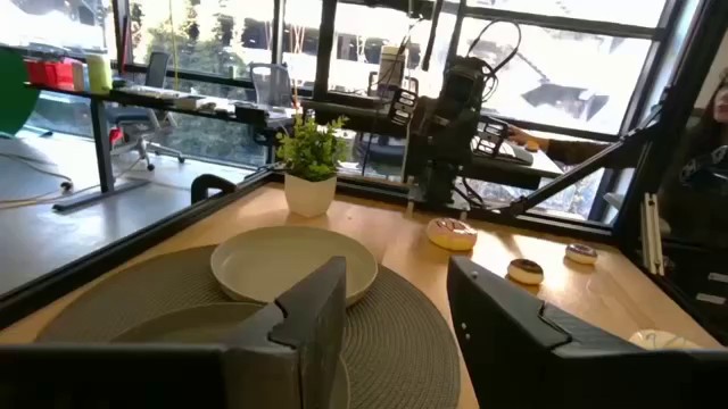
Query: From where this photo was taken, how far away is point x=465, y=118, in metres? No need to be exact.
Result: 0.56 metres or so.
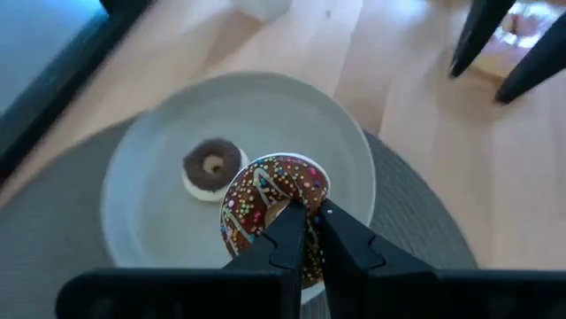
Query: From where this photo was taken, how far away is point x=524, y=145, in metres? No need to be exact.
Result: 0.24 metres or so.
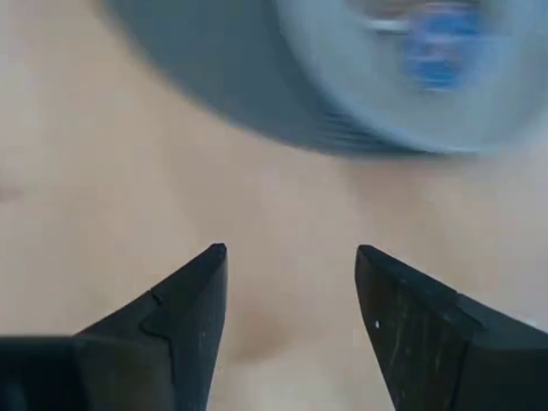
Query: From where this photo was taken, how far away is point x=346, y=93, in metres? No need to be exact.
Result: 0.22 metres or so.
